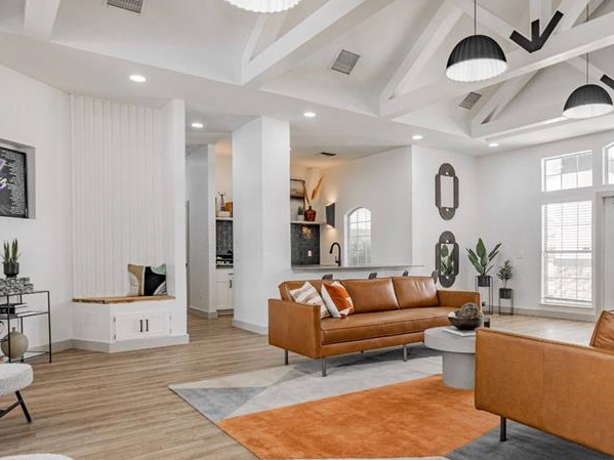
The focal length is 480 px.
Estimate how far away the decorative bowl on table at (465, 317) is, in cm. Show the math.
Edge pixels: (447, 317), (481, 317)
True size ~ 28.2 cm
Size in the image = 481 - 447 = 34 px
Distance from the camera = focal length * true size / size in the image = 480 * 28.2 / 34 = 398.1 cm
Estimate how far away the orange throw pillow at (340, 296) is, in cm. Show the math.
Edge pixels: (329, 280), (349, 315)
True size ~ 39.8 cm
Size in the image = sqrt((349 - 329)**2 + (315 - 280)**2) = 40 px
Distance from the camera = focal length * true size / size in the image = 480 * 39.8 / 40 = 477.6 cm
